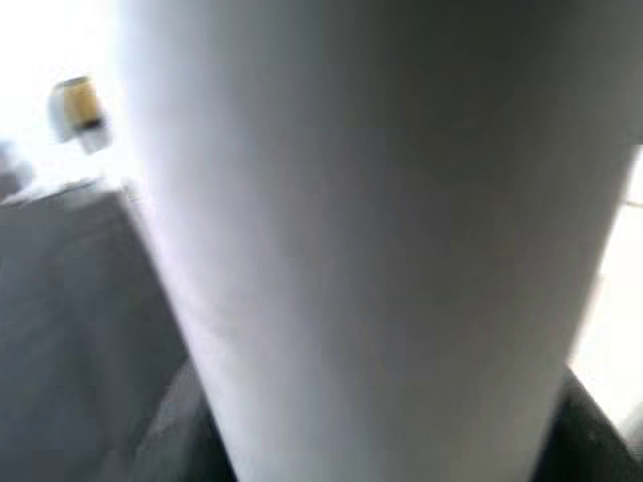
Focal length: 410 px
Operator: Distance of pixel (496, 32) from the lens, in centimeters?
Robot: 3.6cm
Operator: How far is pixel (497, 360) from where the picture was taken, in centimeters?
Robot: 5.2cm
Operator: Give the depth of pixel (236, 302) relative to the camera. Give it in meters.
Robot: 0.053m
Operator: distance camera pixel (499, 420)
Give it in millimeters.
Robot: 59mm
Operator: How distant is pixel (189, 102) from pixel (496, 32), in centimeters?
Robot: 3.0cm
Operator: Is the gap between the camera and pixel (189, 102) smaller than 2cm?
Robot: no
